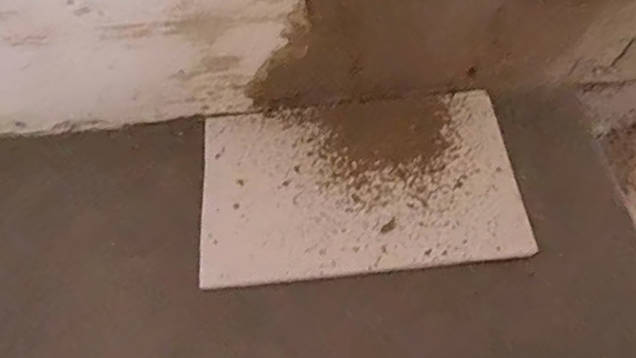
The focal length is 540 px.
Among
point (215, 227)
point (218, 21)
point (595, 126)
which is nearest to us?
point (218, 21)

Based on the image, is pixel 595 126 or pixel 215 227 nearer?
pixel 215 227

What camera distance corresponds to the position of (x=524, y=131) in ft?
2.004

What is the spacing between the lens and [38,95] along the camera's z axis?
561 mm

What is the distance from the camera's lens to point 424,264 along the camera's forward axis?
53.7 centimetres

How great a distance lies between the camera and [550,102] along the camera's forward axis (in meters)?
0.631

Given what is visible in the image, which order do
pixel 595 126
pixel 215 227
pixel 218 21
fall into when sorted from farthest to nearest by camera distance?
pixel 595 126 > pixel 215 227 > pixel 218 21

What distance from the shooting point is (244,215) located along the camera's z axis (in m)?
0.565

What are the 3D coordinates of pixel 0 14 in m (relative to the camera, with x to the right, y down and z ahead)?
(-0.273, -0.142, 0.467)

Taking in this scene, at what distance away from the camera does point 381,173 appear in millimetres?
586

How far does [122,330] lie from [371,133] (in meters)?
0.325

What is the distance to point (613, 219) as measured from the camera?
1.842ft

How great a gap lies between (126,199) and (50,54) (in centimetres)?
16.2

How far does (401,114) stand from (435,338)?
24.9cm

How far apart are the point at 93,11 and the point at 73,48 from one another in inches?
2.02

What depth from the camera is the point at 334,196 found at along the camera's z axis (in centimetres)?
57.5

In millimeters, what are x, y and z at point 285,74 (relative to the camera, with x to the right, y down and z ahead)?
(-34, -111, 578)

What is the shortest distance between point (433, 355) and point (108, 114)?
42.5 cm

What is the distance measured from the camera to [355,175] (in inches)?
23.11

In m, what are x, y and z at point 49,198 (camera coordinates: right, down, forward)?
(-0.288, 0.021, 0.581)

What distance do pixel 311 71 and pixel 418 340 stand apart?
11.57 inches

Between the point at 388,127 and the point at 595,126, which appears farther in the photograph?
the point at 595,126

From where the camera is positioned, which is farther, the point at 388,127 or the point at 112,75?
the point at 388,127
